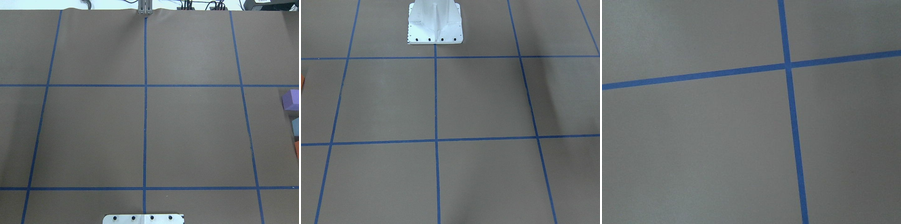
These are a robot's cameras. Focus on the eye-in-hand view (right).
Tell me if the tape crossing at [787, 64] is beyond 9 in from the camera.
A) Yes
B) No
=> A)
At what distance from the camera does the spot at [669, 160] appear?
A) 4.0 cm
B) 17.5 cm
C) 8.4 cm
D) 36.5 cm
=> D)
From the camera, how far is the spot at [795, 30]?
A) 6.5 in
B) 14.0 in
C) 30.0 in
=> B)
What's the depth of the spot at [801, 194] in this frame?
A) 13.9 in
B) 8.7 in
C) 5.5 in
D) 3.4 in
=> A)
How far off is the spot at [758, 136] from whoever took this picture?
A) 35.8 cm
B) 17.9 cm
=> A)
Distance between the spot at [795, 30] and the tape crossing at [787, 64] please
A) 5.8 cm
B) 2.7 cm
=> A)
